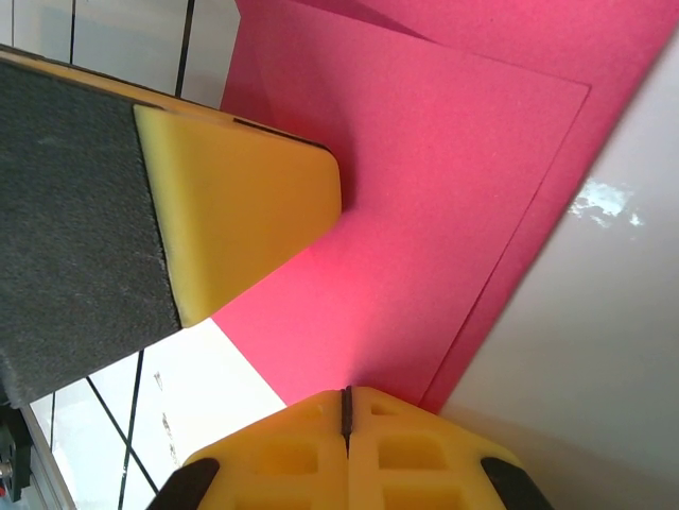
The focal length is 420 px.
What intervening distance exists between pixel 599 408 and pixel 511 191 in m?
0.04

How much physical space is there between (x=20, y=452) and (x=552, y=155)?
40.3cm

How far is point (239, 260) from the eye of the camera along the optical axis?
0.239 feet

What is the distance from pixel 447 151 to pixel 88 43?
17.8 cm

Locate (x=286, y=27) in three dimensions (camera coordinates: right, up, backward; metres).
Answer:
(-0.013, 0.056, -0.100)

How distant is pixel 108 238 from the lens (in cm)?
6.2

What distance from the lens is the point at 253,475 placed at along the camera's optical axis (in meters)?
0.06

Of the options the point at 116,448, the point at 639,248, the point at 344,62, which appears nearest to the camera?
the point at 639,248

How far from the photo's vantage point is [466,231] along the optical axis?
7.6 centimetres

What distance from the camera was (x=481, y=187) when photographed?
73 millimetres

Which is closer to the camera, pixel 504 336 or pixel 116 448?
pixel 504 336

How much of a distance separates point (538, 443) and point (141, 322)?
0.228ft

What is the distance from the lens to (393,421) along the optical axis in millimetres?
74

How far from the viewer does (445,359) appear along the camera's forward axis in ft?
0.27

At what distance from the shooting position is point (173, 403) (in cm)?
15.8

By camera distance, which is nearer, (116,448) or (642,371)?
(642,371)

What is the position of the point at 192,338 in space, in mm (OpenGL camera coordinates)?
(-50, -27, -143)
